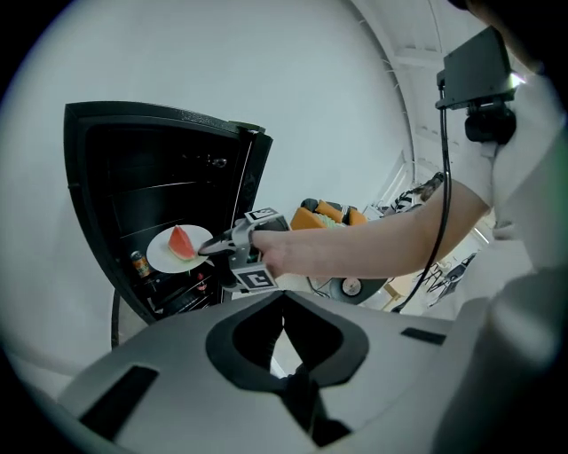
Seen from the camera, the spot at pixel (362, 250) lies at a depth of 0.18 m.
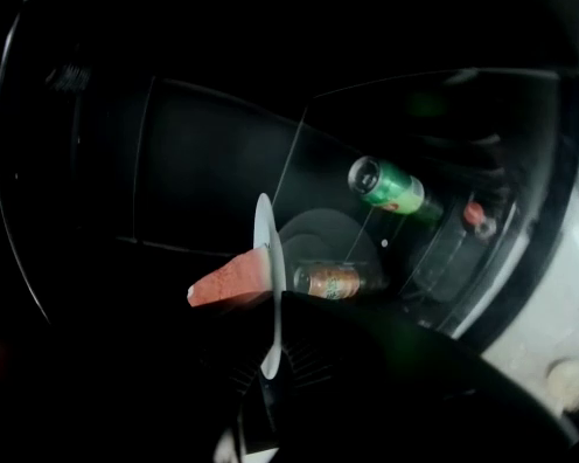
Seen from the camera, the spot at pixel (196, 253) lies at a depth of 0.30 m.
